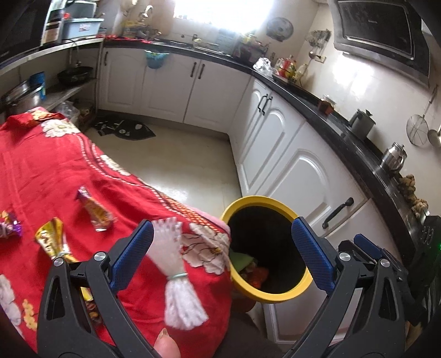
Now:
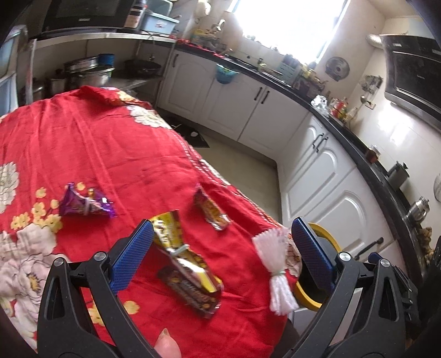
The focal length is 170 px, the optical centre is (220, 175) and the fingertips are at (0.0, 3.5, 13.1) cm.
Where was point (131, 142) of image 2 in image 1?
[37, 159]
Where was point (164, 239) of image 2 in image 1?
[48, 248]
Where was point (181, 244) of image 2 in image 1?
[62, 251]
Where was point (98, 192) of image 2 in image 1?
[13, 215]
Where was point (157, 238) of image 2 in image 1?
[43, 248]
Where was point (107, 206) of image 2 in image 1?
[17, 226]
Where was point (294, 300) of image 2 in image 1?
[200, 310]
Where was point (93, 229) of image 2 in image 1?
[12, 249]
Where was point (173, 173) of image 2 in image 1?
[66, 179]
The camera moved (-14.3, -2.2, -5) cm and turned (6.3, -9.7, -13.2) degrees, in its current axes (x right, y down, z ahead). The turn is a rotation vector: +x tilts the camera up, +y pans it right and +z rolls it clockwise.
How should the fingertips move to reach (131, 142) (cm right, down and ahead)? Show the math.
In image 1: (37, 159)
Lens distortion: too large to triangulate
Estimated depth: about 30.1 cm
Right of the camera: about -17.6 cm
Down from the camera: about -6.5 cm
From the fingertips = (right, down, depth) - fingertips = (-17.6, -6.5, 30.1) - (0.0, 3.5, 13.1) = (-17.6, -10.0, 17.0) cm
Would closing now pinch that exact spot? no
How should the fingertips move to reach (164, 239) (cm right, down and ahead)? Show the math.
In image 1: (48, 248)
Lens distortion: too large to triangulate
Estimated depth: about 18.9 cm
Right of the camera: about -6.8 cm
Down from the camera: about 7.8 cm
From the fingertips = (right, down, depth) - fingertips = (-6.8, 7.8, 18.9) - (0.0, 3.5, 13.1) = (-6.8, 4.3, 5.8) cm
Would closing now pinch that exact spot? no
